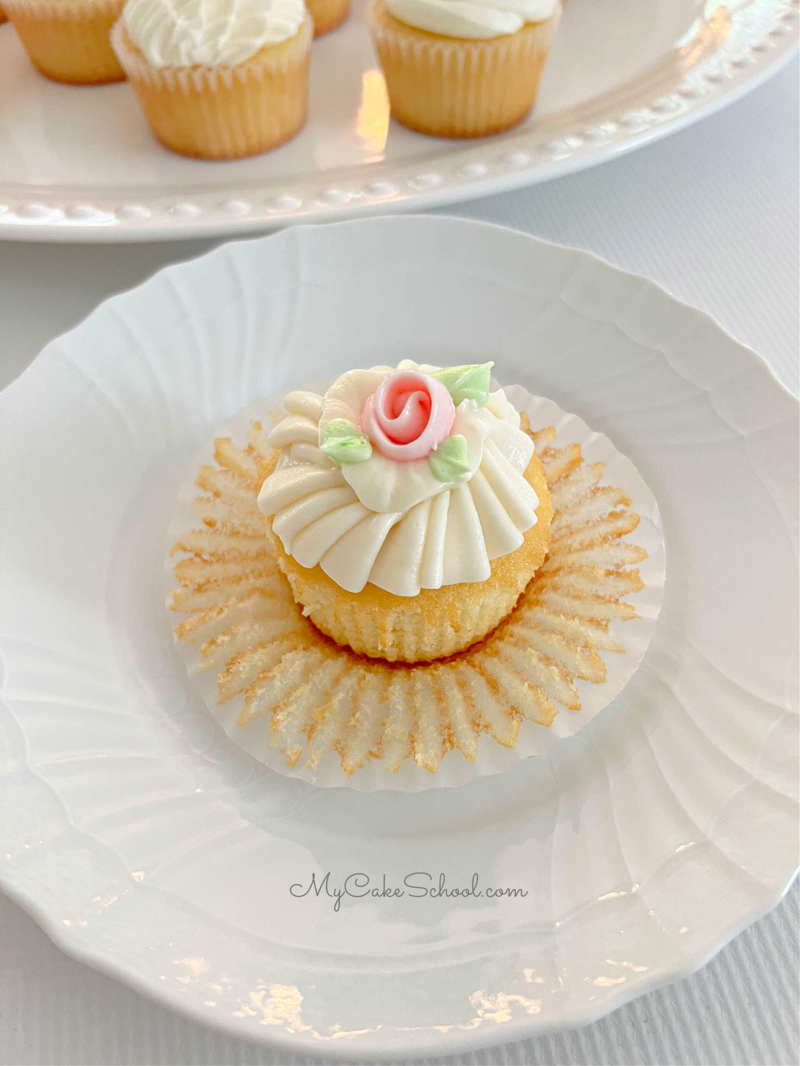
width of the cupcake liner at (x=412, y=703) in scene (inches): 4.5
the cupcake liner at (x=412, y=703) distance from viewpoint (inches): 9.9
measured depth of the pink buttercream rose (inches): 9.2
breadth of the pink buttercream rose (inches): 0.8
